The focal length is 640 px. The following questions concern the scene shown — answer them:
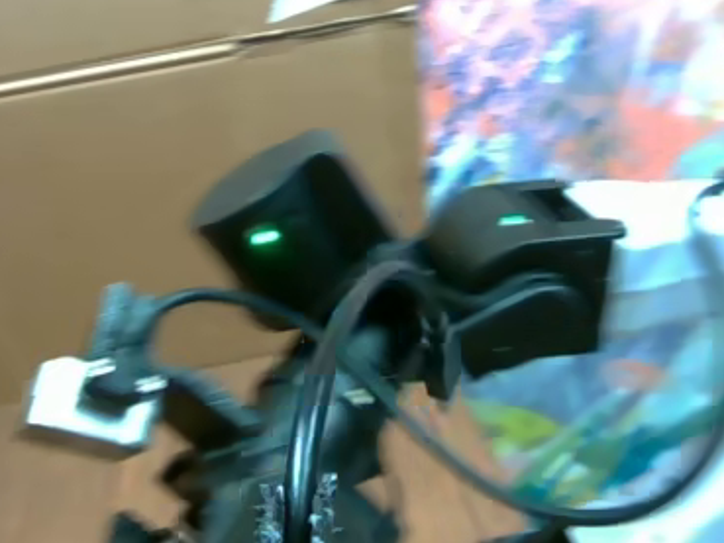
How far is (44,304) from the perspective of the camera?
837mm

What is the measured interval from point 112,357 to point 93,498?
1.980 ft

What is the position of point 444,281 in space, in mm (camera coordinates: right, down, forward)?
(34, 4, 270)

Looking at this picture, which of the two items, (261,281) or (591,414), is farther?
(591,414)

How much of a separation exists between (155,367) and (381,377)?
9.6 centimetres

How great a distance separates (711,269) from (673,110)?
2.262 ft

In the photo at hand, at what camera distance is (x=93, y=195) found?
782 millimetres

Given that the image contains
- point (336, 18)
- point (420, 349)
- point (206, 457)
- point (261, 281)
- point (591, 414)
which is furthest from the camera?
point (591, 414)

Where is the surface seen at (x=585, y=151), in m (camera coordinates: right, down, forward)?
(0.298, -0.160, 0.890)

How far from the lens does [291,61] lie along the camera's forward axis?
29.72 inches

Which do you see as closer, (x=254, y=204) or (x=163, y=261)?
(x=254, y=204)

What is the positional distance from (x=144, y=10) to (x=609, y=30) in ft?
1.85

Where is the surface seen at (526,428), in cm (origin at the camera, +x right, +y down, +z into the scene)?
(27.6, 26.6, 109.7)

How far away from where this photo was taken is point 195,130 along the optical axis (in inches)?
30.30

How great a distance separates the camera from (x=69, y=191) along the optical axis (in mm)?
774

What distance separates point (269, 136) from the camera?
78.7 centimetres

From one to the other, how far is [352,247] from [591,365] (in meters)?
0.89

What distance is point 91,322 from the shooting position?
2.823 ft

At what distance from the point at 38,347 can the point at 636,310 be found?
82.6 cm

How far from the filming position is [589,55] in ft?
2.74

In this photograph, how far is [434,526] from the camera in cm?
63.6

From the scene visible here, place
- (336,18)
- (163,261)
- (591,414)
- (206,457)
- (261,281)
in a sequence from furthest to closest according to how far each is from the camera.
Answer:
(591,414)
(163,261)
(336,18)
(261,281)
(206,457)

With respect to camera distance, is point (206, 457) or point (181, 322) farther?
point (181, 322)
